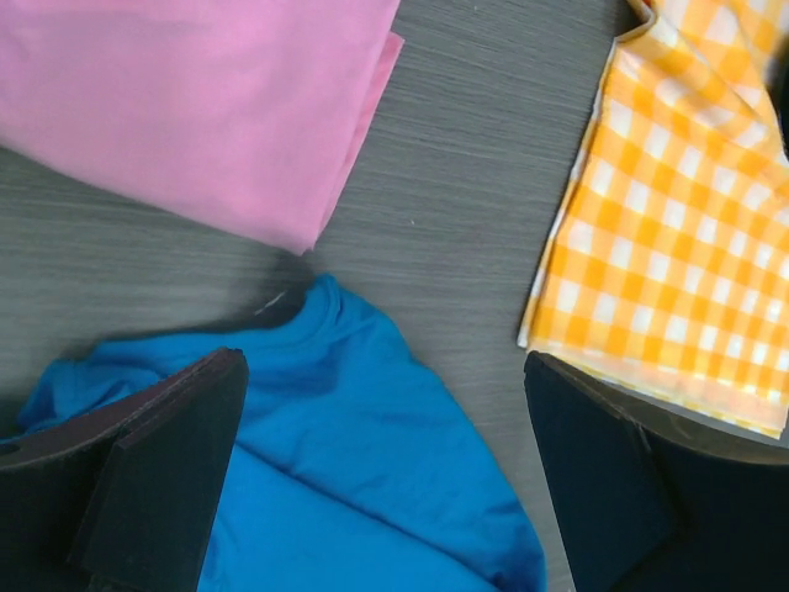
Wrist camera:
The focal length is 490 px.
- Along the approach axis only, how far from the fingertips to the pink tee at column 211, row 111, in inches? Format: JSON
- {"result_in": 5.7}
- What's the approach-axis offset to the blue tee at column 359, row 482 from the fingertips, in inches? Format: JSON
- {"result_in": 1.5}
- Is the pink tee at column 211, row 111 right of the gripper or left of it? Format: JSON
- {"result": "left"}
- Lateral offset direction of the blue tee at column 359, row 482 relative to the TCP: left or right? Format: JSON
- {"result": "left"}
